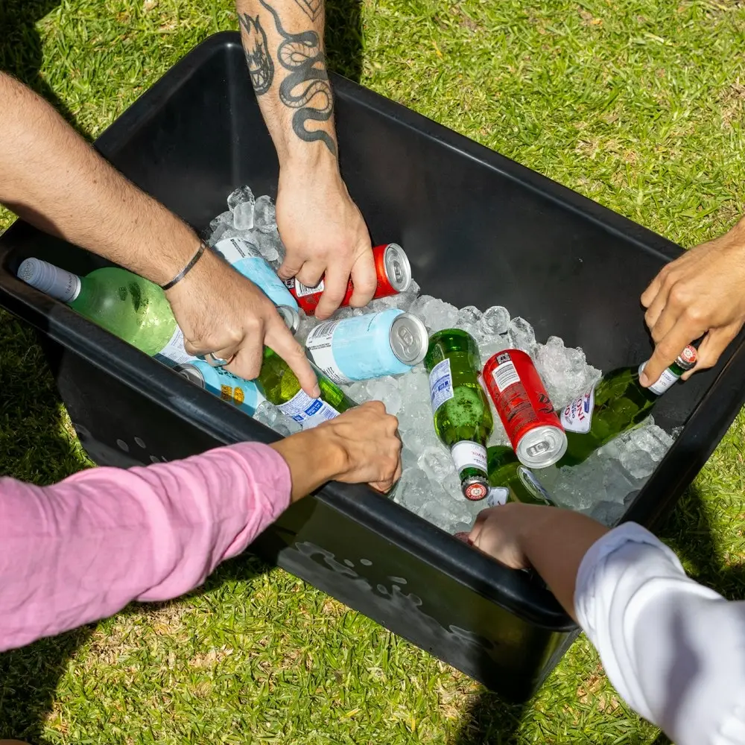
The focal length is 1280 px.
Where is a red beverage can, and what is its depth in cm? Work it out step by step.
Pixel: (384, 271)
Edge pixels: (295, 298), (410, 264)
Apparent span = sqrt((410 - 295)**2 + (298 - 264)**2) = 120 px
Real span ~ 13.5 cm
Depth = focal length * real span / apparent span = 1280 * 13.5 / 120 = 144.0 cm
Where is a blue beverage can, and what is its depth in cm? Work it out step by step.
Pixel: (368, 345)
Edge pixels: (308, 352), (428, 337)
Apparent span = sqrt((428 - 308)**2 + (352 - 337)**2) = 121 px
Real span ~ 12.8 cm
Depth = focal length * real span / apparent span = 1280 * 12.8 / 121 = 135.4 cm
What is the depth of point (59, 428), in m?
1.590
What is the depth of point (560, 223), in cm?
138.8
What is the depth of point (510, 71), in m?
1.856
